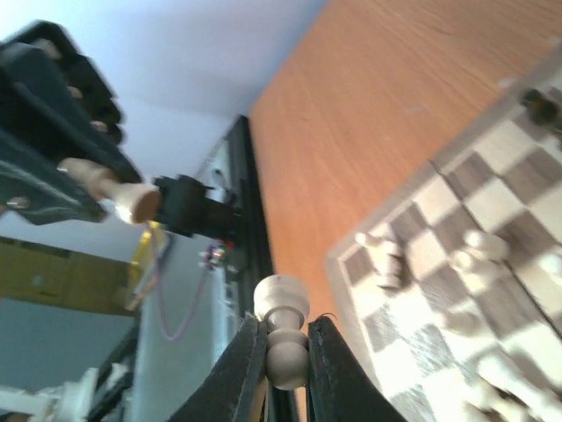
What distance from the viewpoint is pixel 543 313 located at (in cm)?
19.2

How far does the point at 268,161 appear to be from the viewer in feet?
1.94

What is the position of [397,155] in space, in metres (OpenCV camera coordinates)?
(0.118, -0.057, 0.356)

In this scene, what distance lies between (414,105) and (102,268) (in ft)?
9.32

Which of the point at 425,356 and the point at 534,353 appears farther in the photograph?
the point at 425,356

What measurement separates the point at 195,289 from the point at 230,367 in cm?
62.7

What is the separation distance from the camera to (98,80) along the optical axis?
19.7 cm

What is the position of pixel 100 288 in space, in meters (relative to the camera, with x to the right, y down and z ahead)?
(-1.358, 0.581, 2.635)

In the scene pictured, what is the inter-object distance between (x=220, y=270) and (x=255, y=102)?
0.35m

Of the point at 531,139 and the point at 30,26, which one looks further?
the point at 531,139

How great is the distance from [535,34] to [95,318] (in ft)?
9.47

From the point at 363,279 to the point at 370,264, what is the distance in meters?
0.01

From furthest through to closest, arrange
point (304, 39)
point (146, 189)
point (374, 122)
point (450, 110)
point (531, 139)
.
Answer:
point (304, 39) → point (374, 122) → point (450, 110) → point (531, 139) → point (146, 189)

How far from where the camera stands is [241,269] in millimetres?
533

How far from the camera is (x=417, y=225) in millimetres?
279

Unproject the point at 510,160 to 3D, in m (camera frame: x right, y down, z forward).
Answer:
(0.155, -0.034, 0.235)

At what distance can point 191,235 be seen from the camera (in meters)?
0.56

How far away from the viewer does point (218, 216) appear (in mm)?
564

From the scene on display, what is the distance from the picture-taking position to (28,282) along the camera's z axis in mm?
2406

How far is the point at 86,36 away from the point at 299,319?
75.3 cm

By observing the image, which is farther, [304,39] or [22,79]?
[304,39]

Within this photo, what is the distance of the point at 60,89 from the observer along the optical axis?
0.483 ft

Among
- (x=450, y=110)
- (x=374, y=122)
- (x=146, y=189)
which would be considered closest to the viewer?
(x=146, y=189)
